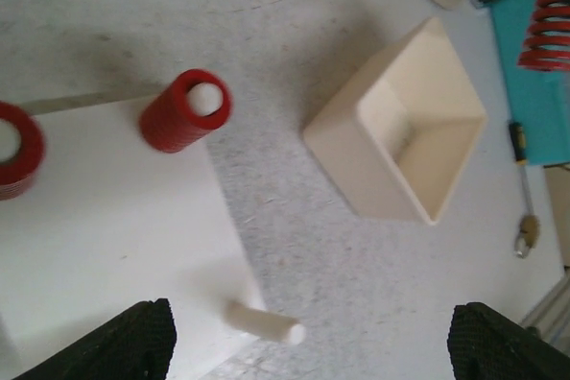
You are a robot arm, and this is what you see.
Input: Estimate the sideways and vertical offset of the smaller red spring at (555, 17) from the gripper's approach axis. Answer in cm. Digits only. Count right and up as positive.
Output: [15.4, 7.0]
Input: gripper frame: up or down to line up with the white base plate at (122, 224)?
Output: down
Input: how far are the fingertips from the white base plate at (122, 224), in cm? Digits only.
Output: 14.1
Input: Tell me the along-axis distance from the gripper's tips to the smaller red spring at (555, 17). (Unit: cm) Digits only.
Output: 19.6
